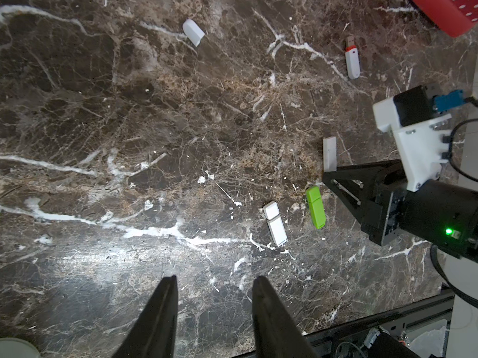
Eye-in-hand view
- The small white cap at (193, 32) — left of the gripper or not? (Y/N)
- Y
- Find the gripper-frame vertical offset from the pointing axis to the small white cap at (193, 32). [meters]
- 0.105 m up
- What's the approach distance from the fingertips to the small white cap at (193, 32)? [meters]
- 0.183 m
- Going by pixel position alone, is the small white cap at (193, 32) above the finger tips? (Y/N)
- Y
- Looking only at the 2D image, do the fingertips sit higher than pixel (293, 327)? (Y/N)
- Y
